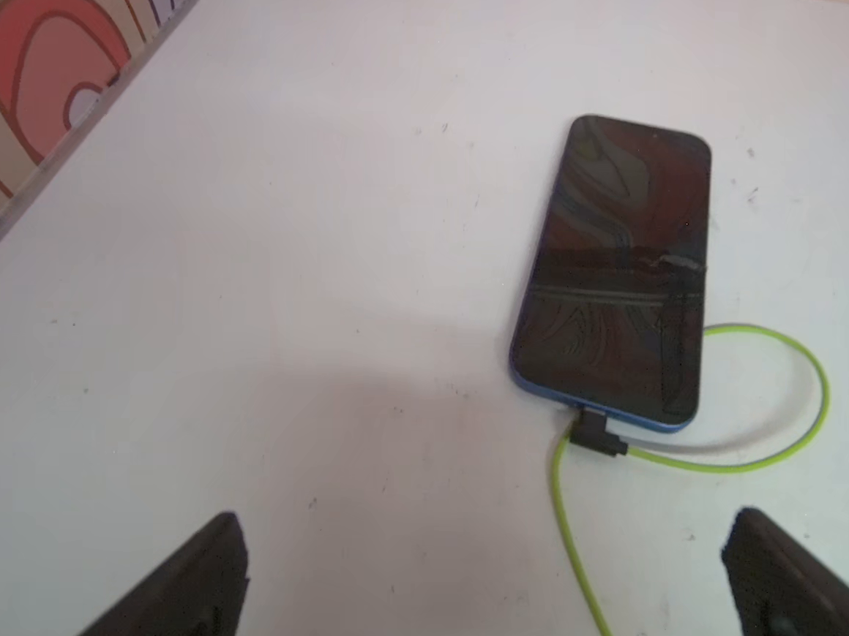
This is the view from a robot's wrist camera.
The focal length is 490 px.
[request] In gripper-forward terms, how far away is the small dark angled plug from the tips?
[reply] 68 millimeters forward.
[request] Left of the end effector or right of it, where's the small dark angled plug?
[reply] That's right.
